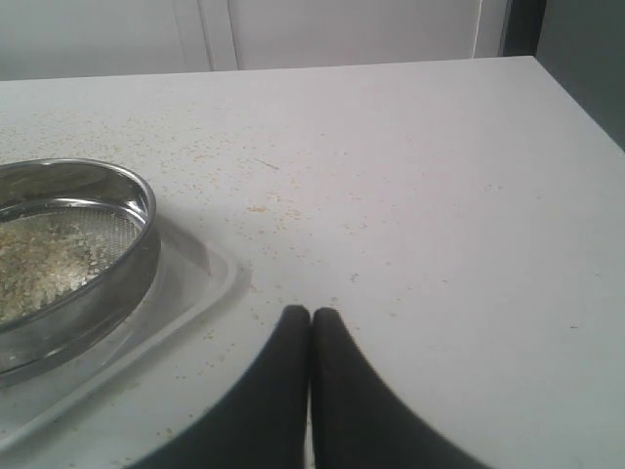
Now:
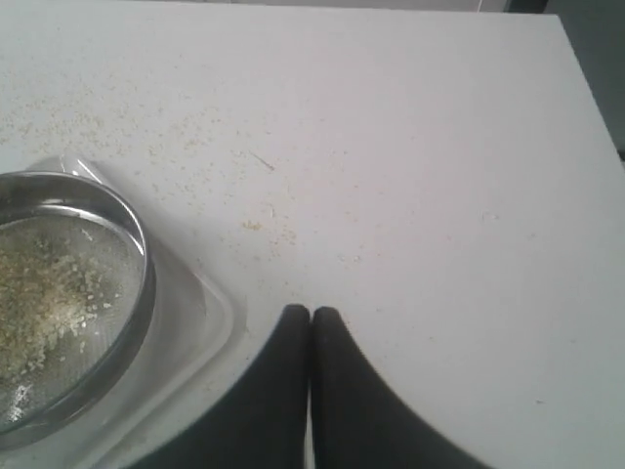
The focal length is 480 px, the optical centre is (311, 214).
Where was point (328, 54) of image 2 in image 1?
[326, 93]
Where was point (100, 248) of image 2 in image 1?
[107, 228]
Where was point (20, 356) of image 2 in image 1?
[16, 307]
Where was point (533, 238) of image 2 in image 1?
[541, 201]
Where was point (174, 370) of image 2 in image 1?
[174, 321]
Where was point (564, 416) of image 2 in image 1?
[606, 340]
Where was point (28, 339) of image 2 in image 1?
[26, 292]
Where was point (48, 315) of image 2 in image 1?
[49, 273]
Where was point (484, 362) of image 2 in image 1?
[507, 298]
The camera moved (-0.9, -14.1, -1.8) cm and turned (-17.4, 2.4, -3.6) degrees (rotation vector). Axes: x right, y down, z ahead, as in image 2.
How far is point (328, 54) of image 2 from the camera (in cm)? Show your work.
In image 1: (326, 93)
Lens distortion: small
With the camera's turn undone = (326, 93) rotated by (17.4, -2.4, 3.6) degrees = (320, -80)
Parallax in y = -80 − 54 = -134 px
Pixels from centre = -80 − 214 = -294 px
Depth = (focal length × move down − pixels from centre × move ahead) / parallax = (480 × (-14.1) − (-294) × (-1.8)) / (-134) = (-6768 − 529.2) / (-134) = -7297.2 / (-134) = 54.5 cm
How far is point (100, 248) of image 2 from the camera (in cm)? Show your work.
In image 1: (107, 228)
Lens distortion: small
With the camera's turn undone = (107, 228) rotated by (17.4, -2.4, 3.6) degrees = (78, 63)
Parallax in y = 63 − 248 = -185 px
Pixels from centre = 63 − 214 = -151 px
Depth = (focal length × move down − pixels from centre × move ahead) / parallax = (480 × (-14.1) − (-151) × (-1.8)) / (-185) = (-6768 − 271.8) / (-185) = -7039.8 / (-185) = 38.1 cm
